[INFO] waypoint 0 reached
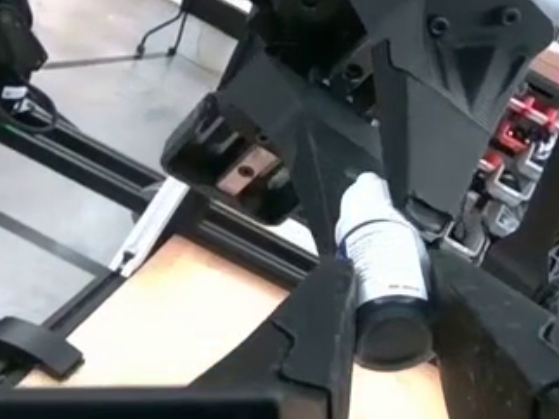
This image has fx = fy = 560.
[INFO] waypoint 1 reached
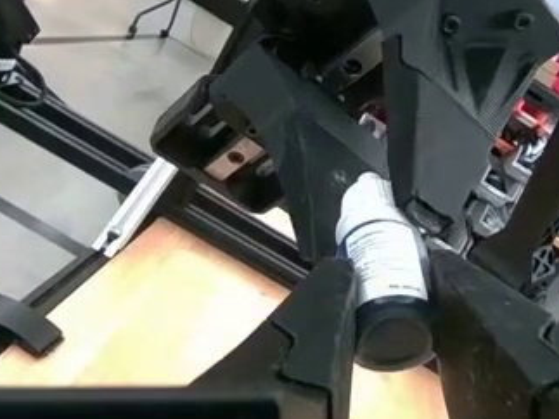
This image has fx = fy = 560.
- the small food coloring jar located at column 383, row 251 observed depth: 0.104 meters.
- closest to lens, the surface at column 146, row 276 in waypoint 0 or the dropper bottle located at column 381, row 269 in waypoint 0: The dropper bottle located at column 381, row 269 in waypoint 0.
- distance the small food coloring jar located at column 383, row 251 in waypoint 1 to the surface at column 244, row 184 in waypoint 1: 0.125 meters.
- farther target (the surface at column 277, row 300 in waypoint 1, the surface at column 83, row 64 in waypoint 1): The surface at column 83, row 64 in waypoint 1.
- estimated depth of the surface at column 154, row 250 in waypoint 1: 0.538 meters.
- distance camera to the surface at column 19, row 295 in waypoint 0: 1.804 meters.
